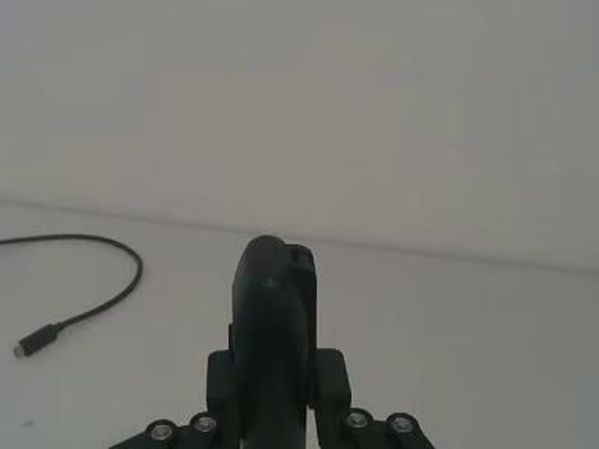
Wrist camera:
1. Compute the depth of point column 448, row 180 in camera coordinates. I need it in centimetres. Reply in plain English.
The camera sees point column 448, row 180 at a depth of 60.3 centimetres.
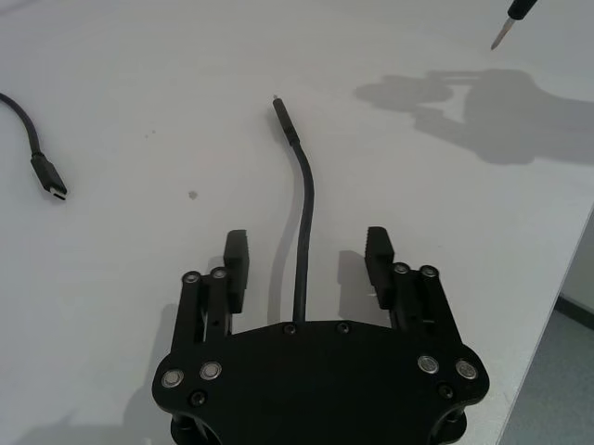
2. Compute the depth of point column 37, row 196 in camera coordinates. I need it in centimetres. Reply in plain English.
The camera sees point column 37, row 196 at a depth of 21.0 centimetres.
